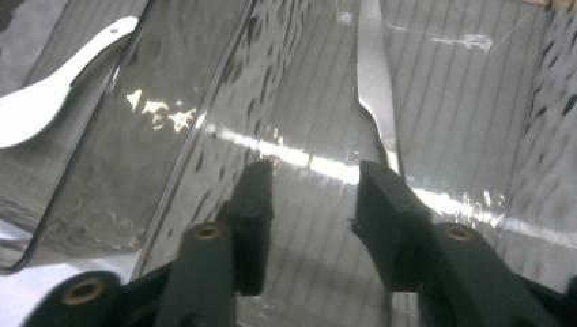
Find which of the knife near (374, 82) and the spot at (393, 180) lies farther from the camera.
The knife near (374, 82).
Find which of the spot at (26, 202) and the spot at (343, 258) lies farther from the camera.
The spot at (26, 202).
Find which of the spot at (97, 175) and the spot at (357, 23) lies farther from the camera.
The spot at (357, 23).
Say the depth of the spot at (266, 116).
18.8 cm.
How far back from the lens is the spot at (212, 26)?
18.7 cm.
